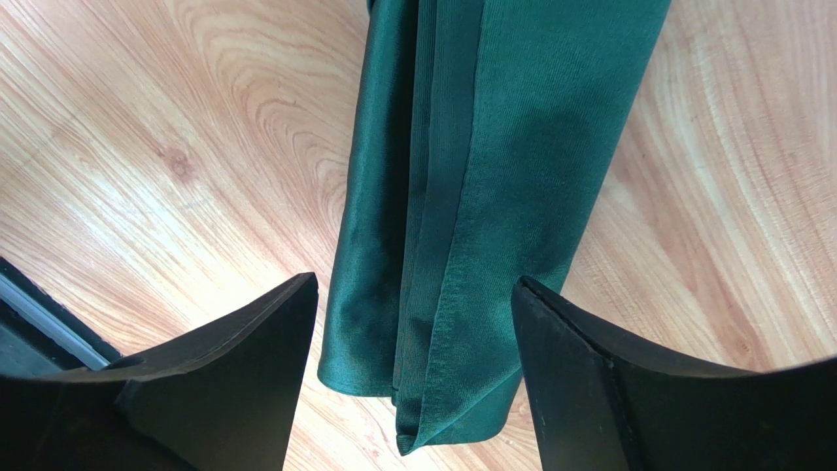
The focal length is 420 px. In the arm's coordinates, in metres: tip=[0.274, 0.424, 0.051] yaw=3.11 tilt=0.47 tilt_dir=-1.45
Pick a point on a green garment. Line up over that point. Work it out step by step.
Green garment: pixel (501, 79)
Spot straight below the gripper: (413, 270)
Error right in the image ≈ 0.028 m
Error up in the image ≈ 0.067 m
Image right, in the arm's axes = (cos(yaw), sin(yaw)) = (cos(3.11), sin(3.11)) = (-1.000, 0.032)
Image up, in the arm's axes = (-sin(yaw), cos(yaw)) = (-0.032, -1.000)
Move = error right × image right + error up × image up = 0.028 × (-1.000, 0.032) + 0.067 × (-0.032, -1.000) = (-0.030, -0.066) m
New position = tip + move = (0.274, 0.424) + (-0.030, -0.066) = (0.244, 0.358) m
Distance to move = √((-0.030)² + (-0.066)²) = 0.072 m
Lined up before the move (within 0.02 m)? 0.072 ≥ 0.02, so no
